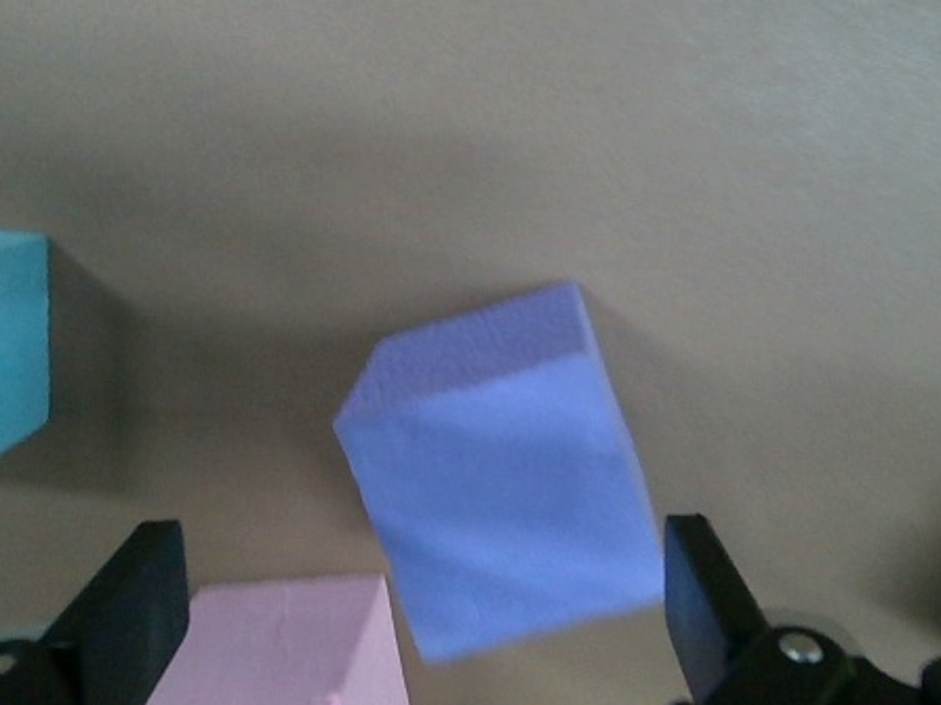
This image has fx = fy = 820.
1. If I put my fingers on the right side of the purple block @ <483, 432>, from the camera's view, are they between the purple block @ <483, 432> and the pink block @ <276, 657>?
no
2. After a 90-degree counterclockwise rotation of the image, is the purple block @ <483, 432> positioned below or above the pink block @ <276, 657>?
above
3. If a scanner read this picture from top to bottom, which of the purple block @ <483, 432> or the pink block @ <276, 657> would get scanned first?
the purple block
